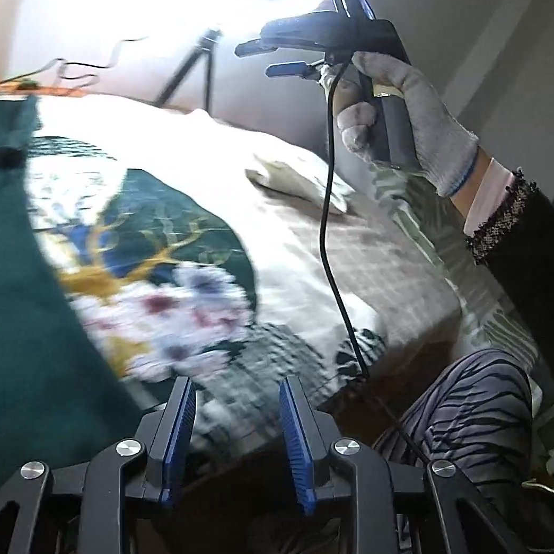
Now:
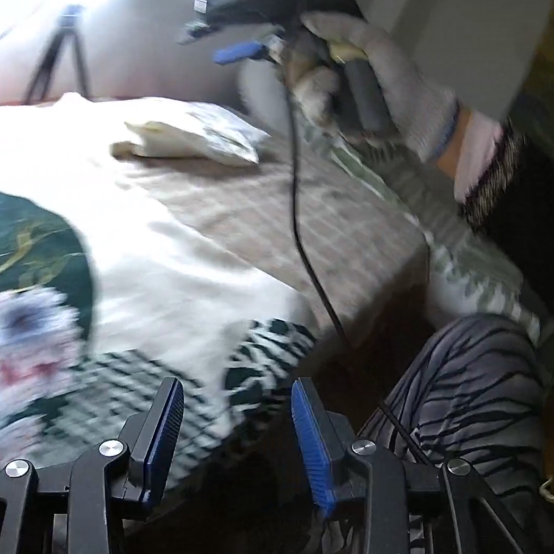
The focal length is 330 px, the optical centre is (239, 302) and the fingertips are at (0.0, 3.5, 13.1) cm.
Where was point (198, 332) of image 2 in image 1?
[321, 324]
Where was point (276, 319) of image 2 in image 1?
[366, 329]
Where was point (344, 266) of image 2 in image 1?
[402, 308]
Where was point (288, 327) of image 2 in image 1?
[373, 336]
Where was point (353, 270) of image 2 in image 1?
[407, 312]
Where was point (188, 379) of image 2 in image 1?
[316, 352]
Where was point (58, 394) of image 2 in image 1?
[238, 340]
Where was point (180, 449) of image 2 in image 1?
[311, 393]
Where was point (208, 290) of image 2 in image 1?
[325, 299]
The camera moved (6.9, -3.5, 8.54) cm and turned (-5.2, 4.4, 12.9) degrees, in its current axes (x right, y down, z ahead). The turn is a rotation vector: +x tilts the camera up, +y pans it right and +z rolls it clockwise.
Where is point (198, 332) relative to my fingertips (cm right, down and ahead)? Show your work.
Same point in image 1: (321, 324)
Lens distortion: small
Without the rotation = (321, 324) rotated by (5.2, -4.4, -12.9) degrees = (294, 278)
Parallax in x = 294 - 198 = 96 px
Pixels from centre = 294 - 239 = 55 px
Depth = (focal length * move right - pixels from centre * move ahead) / parallax = (330 * 6.9 - 55 * 8.54) / 96 = (2277 - 469.7) / 96 = 1807.3 / 96 = 18.8 cm
Right of the camera = (x - centre x) * depth / focal length = (198 - 239) * 18.8 / 330 = -2.3 cm
Down from the camera = (y - centre y) * depth / focal length = (332 - 302) * 18.8 / 330 = 1.7 cm
From the fingertips = (right, down, depth) - fingertips = (-2.3, 1.7, 18.8) - (0.0, 3.5, 13.1) = (-2.3, -1.8, 5.7) cm
Is that point where the fingertips would close? no
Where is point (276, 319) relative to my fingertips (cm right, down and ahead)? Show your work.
Same point in image 1: (366, 329)
Lens distortion: too large to triangulate
Depth: about 20.4 cm
Right of the camera = (x - centre x) * depth / focal length = (276 - 239) * 20.4 / 330 = 2.3 cm
Down from the camera = (y - centre y) * depth / focal length = (319 - 302) * 20.4 / 330 = 1.1 cm
From the fingertips = (right, down, depth) - fingertips = (2.3, 1.1, 20.4) - (0.0, 3.5, 13.1) = (2.3, -2.4, 7.3) cm
Is that point where the fingertips would close? no
